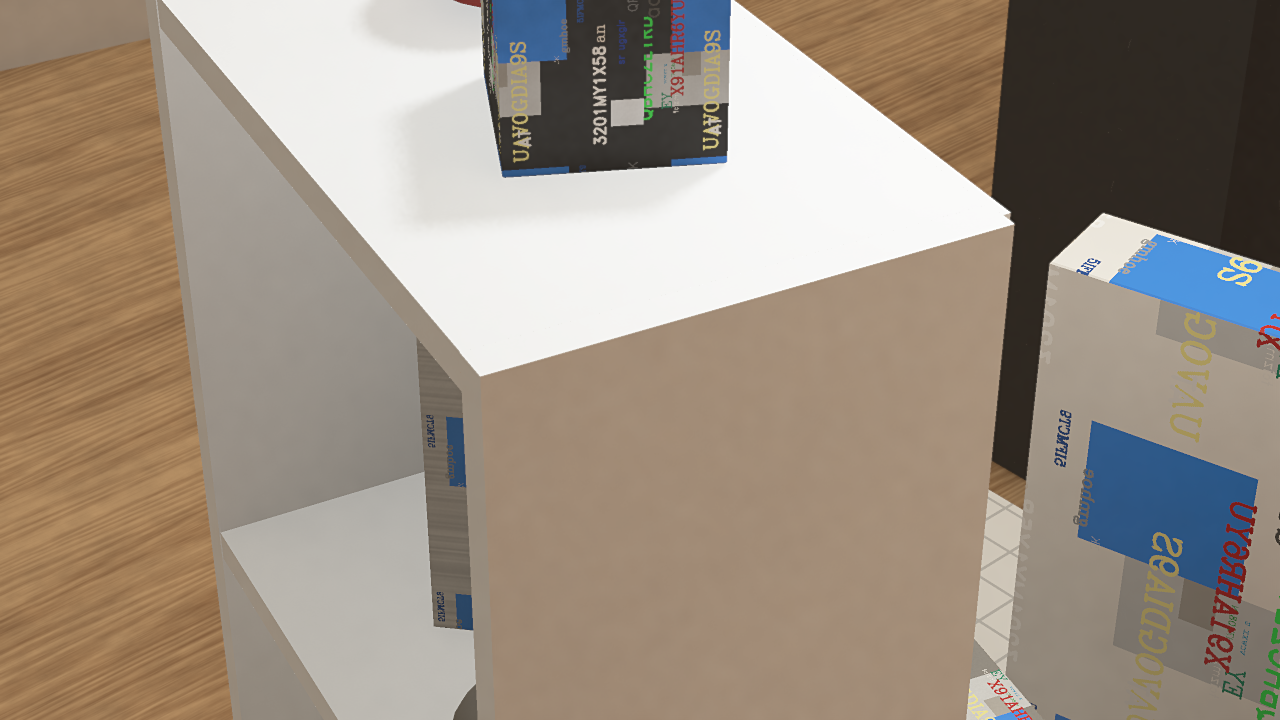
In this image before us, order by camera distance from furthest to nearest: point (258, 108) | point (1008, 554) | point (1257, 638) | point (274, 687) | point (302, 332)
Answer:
point (1008, 554) > point (1257, 638) > point (274, 687) > point (302, 332) > point (258, 108)

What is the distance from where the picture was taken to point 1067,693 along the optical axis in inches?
49.67

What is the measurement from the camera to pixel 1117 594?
1.211 m

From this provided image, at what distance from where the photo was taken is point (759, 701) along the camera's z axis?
0.817 meters

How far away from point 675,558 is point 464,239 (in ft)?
0.391

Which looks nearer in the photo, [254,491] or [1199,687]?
[254,491]

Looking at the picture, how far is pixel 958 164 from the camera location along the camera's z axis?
3.520 m

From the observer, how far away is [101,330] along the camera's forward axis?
315.3cm

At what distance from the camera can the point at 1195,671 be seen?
120.5 cm

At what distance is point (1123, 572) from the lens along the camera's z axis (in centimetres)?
120.3

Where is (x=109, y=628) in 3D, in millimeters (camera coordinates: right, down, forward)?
(-575, 291, 2655)

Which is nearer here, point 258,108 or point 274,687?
point 258,108

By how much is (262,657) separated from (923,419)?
0.413 m

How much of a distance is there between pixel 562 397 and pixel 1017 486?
7.266ft

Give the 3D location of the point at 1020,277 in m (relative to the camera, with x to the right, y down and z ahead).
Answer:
(0.428, -0.093, 2.753)

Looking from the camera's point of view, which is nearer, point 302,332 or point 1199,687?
point 302,332

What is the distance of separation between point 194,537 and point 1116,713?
1.714 meters

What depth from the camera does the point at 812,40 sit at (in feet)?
12.651

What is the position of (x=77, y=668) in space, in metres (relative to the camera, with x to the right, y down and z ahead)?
(-0.597, 0.328, 2.600)

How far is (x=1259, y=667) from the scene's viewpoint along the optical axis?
1.181 metres

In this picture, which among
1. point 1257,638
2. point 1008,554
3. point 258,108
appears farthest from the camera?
point 1008,554

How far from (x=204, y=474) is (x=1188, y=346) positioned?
0.446m

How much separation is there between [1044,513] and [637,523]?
0.508 metres
